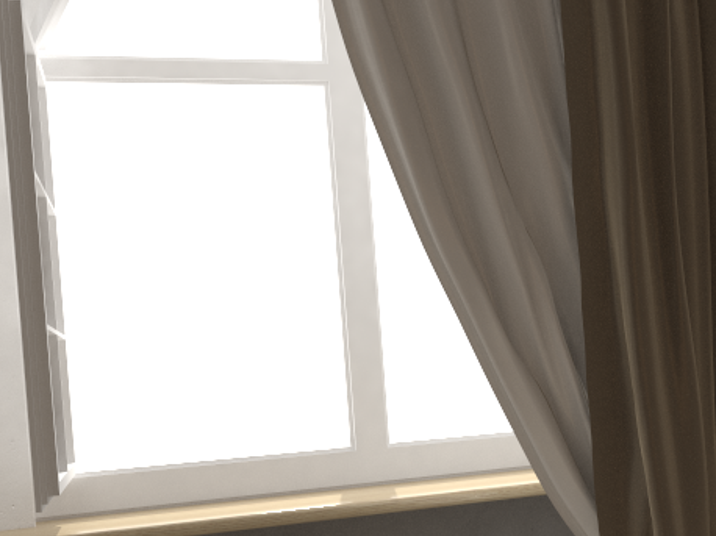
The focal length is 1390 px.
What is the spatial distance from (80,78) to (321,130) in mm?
579

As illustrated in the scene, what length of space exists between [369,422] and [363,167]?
62 cm

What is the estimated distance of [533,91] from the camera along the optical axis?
2.61 metres

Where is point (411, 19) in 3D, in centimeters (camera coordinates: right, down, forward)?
(10, -45, 260)

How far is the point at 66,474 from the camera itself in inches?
107

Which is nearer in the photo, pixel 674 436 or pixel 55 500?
pixel 674 436

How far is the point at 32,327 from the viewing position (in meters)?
2.46

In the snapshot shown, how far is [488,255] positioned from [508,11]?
45 centimetres

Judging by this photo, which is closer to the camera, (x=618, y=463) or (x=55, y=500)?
(x=618, y=463)

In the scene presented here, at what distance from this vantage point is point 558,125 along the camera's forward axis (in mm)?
2648

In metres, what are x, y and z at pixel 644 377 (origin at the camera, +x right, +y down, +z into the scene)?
(0.52, 0.20, 2.48)

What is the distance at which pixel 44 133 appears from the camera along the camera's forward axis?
3118mm

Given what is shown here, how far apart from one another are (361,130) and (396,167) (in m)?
0.87

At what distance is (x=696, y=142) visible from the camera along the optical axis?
269 cm

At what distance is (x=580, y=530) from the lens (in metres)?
2.63

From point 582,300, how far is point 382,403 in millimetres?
919

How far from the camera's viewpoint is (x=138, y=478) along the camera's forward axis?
3.16 m

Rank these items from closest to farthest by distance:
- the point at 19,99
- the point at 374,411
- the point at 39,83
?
the point at 19,99 → the point at 39,83 → the point at 374,411

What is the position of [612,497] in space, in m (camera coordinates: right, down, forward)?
(0.47, 0.43, 2.54)

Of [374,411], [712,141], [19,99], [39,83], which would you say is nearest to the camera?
[19,99]

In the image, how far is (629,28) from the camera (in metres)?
2.63

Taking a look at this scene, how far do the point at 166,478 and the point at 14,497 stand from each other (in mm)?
357
